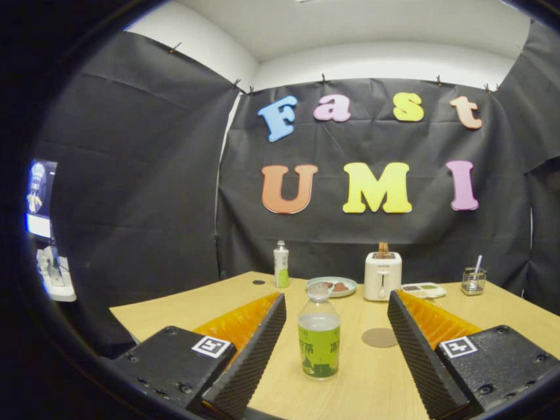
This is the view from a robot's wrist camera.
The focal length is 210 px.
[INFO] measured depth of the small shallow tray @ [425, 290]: 53.9 centimeters.
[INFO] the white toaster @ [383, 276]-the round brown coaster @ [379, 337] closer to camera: The round brown coaster.
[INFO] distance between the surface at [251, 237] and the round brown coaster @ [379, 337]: 82.5 centimeters.
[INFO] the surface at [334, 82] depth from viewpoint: 108.7 centimeters.
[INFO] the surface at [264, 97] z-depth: 126.5 centimeters.
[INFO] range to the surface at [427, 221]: 76.7 centimeters.
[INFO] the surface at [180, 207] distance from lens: 95.4 centimeters.
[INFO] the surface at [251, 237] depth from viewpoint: 106.7 centimeters.
